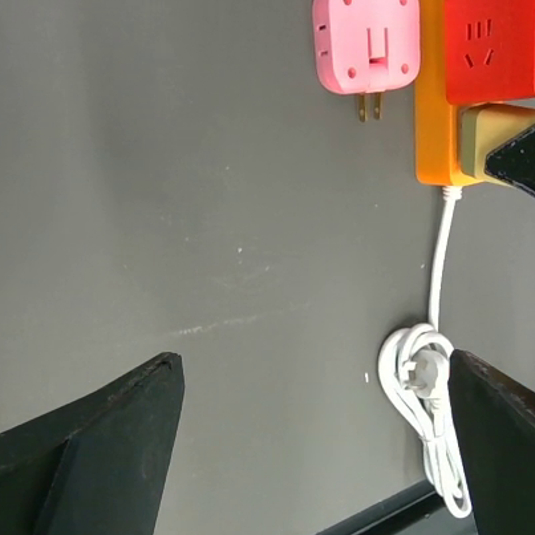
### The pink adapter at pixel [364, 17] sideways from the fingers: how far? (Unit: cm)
2.6 cm right, approximately.

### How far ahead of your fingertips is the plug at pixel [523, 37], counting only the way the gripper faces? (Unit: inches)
I'd say 7.0 in.

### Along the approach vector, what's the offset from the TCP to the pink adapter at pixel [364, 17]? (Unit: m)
0.213 m.

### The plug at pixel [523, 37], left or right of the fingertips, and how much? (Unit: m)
From here, 0.101 m right.

